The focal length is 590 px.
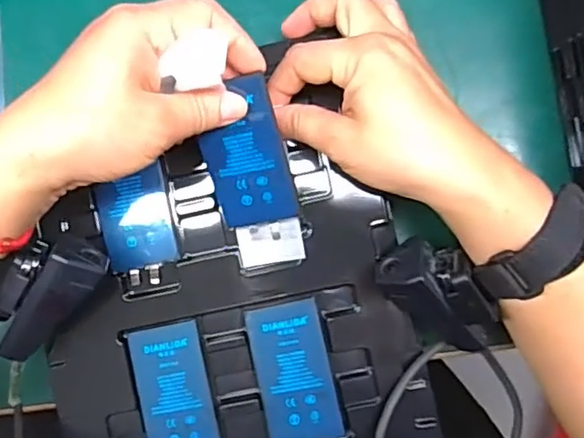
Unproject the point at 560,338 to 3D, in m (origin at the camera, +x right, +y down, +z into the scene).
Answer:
(0.133, 0.060, 0.311)

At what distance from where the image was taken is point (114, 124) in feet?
0.81

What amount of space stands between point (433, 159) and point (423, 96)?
30mm

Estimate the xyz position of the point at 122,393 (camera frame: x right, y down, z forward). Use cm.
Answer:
(-10.3, 10.6, 34.8)

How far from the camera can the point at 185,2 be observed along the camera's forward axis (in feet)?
0.87

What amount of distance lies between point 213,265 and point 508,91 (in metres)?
0.22

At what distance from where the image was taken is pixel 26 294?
280mm

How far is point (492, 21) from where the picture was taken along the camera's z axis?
1.289ft

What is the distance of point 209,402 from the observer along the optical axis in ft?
1.15

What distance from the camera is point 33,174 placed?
9.46 inches

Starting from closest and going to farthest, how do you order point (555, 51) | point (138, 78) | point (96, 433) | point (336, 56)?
point (138, 78), point (336, 56), point (96, 433), point (555, 51)

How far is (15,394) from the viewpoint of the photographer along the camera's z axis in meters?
0.32

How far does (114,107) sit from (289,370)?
0.620 ft

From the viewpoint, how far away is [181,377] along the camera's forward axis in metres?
0.35

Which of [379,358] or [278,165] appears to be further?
[379,358]

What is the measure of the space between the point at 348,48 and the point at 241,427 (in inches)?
8.89

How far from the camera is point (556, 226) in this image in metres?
0.29

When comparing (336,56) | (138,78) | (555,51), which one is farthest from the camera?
(555,51)

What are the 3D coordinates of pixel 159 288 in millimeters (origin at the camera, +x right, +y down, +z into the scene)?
(-81, 42, 350)

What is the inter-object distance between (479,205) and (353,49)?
97 millimetres

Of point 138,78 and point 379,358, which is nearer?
point 138,78

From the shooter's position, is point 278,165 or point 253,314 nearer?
point 278,165

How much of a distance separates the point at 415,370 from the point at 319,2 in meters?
0.21
